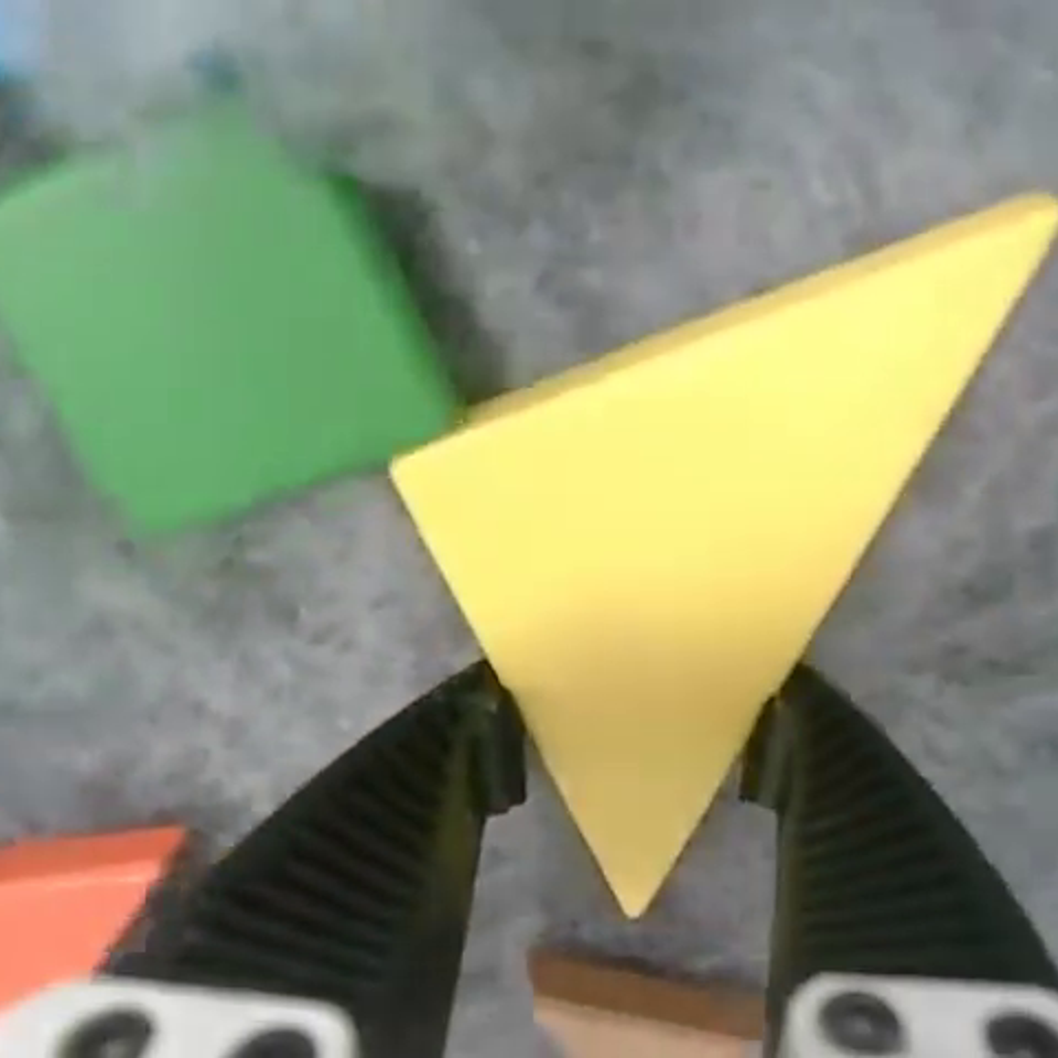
(1) Give the pixel coordinates of the yellow triangle. Don't guess: give "unknown" if it isn't shown.
Solution: x=715, y=474
(2) How wide does the green square at x=199, y=353 measure? A rough figure will do. Spell it out. Don't guess: give "unknown" if it isn't shown.
Solution: four centimetres
